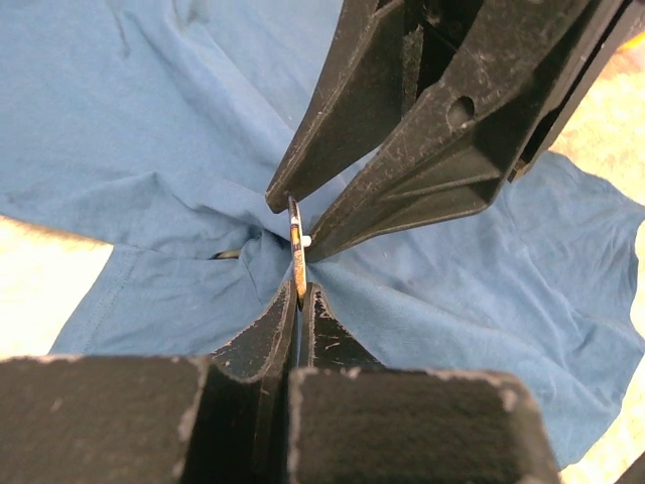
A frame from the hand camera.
> Could you estimate how far point x=597, y=343 is from the camera, in meters? Roughly is fine.
0.34 m
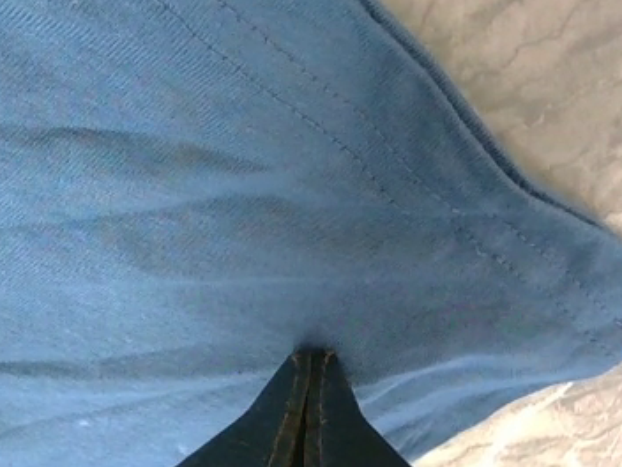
> Could you estimate how far point x=608, y=356 is from the camera, in meters? Roughly is fine.
0.16 m
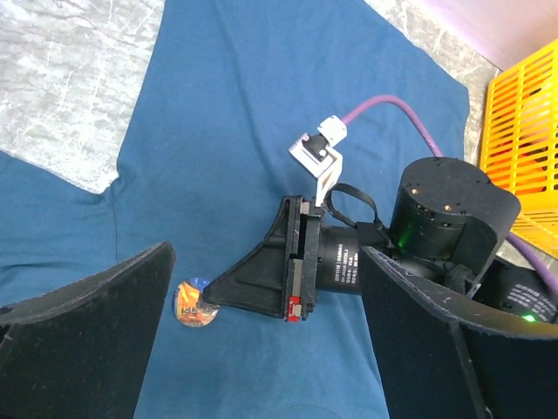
> Could you estimate how far point x=537, y=92 is from the camera, in meters? Roughly is fine.
0.50 m
